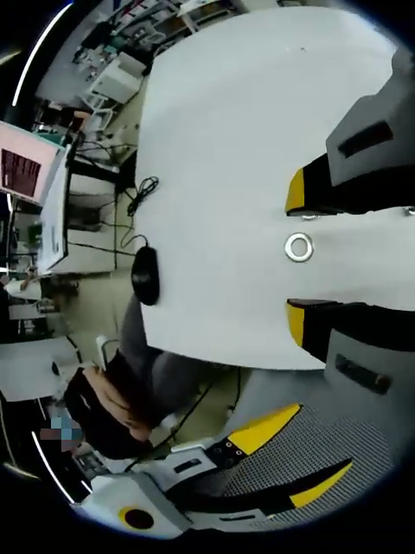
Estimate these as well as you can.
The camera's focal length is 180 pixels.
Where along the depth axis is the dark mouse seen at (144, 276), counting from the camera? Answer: 328 mm
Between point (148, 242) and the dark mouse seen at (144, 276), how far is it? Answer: 72 mm
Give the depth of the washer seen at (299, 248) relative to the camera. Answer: 202 mm
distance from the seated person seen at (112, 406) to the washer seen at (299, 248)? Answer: 906 mm
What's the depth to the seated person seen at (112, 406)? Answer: 547 mm
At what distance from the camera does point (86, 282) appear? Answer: 2534 mm
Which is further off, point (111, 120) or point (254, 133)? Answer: point (111, 120)
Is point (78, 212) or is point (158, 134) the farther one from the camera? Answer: point (78, 212)
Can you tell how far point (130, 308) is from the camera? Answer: 747 mm
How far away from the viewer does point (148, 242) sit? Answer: 357 mm
